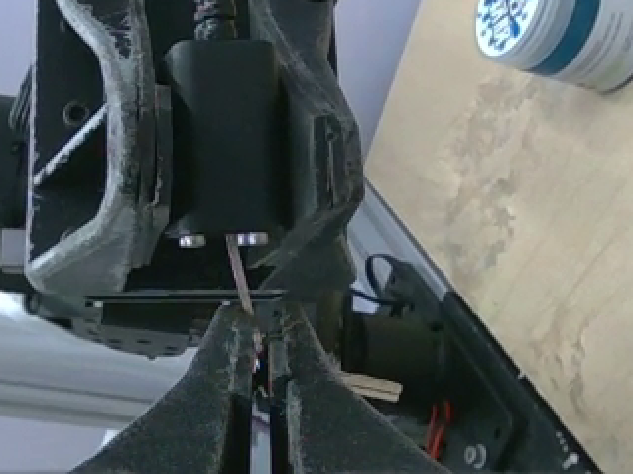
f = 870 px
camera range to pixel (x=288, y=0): 0.188m
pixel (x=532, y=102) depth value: 0.532m
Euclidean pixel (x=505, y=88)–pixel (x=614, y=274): 0.174m
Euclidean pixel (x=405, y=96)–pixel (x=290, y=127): 0.585m
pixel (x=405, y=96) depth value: 0.707m
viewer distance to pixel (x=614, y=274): 0.438m
